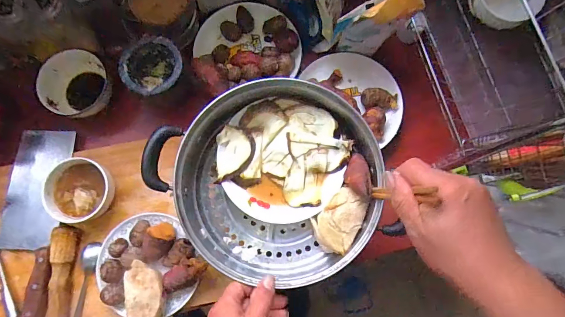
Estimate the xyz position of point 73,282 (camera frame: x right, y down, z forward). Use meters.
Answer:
(-0.350, 0.208, 0.579)

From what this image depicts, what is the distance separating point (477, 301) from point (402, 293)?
1185 mm

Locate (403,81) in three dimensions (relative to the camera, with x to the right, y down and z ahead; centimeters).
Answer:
(23.7, -15.1, 67.2)

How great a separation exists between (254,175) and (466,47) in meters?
0.46

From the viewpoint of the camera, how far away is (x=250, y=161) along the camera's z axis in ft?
1.70

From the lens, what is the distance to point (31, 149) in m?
0.62

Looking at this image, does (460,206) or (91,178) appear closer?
(460,206)

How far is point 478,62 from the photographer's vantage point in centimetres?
62.8

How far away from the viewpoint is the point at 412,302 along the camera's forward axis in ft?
4.36

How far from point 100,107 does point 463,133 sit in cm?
65.2

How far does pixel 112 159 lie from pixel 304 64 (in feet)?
1.32

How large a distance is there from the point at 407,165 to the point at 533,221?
1.079 feet

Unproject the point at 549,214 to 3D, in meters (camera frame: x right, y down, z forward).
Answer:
(0.400, 0.083, 0.516)

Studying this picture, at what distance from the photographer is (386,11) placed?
0.57m

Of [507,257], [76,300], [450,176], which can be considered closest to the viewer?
[507,257]

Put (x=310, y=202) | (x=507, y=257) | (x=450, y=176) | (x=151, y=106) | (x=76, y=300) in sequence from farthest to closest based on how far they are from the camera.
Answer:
(x=151, y=106), (x=76, y=300), (x=310, y=202), (x=450, y=176), (x=507, y=257)

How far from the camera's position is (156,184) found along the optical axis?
0.46m

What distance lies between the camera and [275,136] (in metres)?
0.53

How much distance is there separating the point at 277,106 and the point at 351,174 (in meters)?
0.15

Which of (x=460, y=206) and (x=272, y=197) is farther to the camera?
(x=272, y=197)

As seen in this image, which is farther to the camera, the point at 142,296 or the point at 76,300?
the point at 76,300

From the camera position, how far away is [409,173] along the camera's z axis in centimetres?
34.0

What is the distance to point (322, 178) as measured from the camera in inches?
20.70
